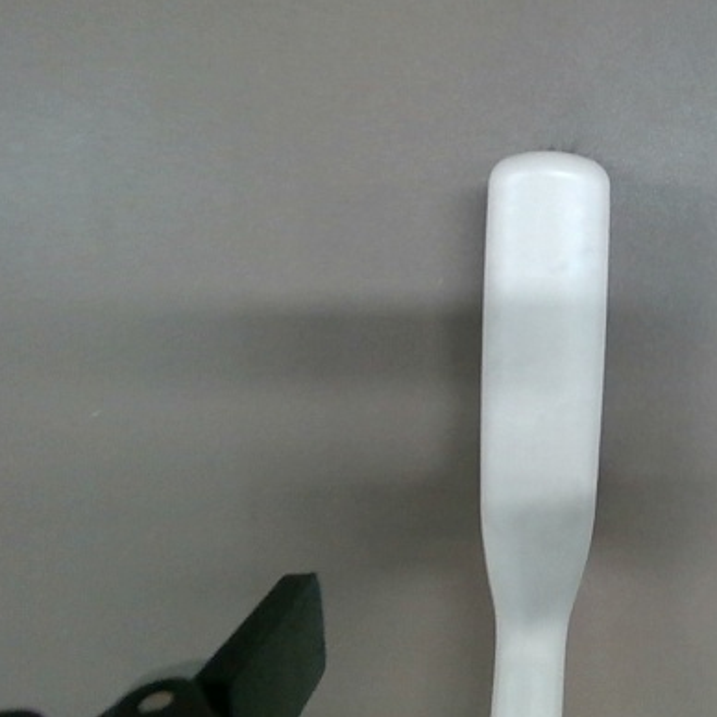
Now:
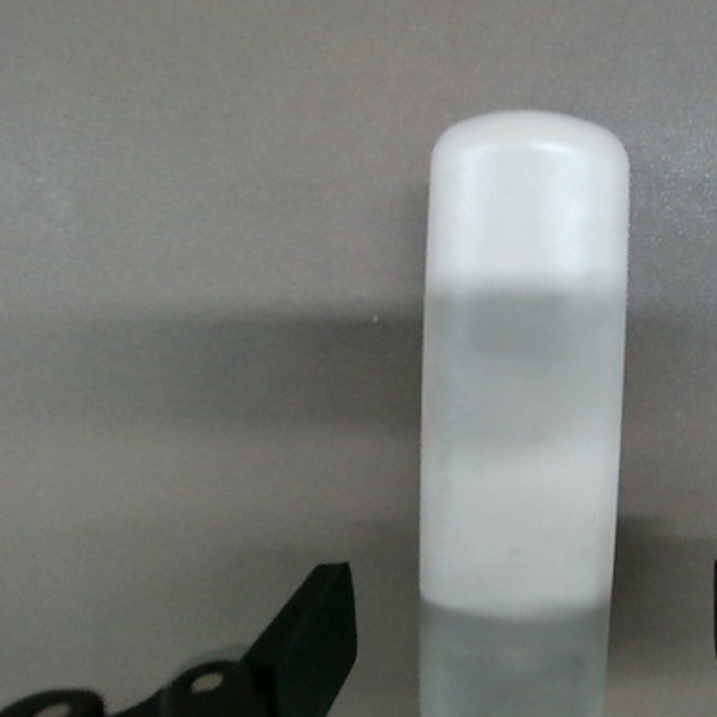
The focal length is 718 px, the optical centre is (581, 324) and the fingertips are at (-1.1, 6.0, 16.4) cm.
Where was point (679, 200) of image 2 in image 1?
[649, 200]
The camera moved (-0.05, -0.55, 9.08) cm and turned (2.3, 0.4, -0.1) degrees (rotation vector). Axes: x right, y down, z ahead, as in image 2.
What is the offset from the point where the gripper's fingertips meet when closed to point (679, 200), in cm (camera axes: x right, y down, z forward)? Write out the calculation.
In image 1: (649, 200)
Lens distortion: small
With the camera's turn undone = (649, 200) rotated by (-2.3, -0.4, 0.1) degrees = (644, 230)
Disparity in x = 644 - 679 = -35 px
Pixels from centre = 644 - 581 = 63 px
Depth = (focal length · move right - pixels from centre · move ahead) / disparity = (718 · (-0.05) - 63 · 9.08) / (-35) = (-35.9 - 572.04) / (-35) = -607.94 / (-35) = 17.4 cm
Right of the camera = (x - centre x) · depth / focal length = (679 - 581) · 17.4 / 718 = 2.4 cm
Down from the camera = (y - centre y) · depth / focal length = (200 - 324) · 17.4 / 718 = -3.0 cm
From the fingertips = (right, down, depth) - fingertips = (2.4, -3.0, 17.4) - (-1.1, 6.0, 16.4) = (3.5, -9.0, 1.0) cm
Between the fingers? no
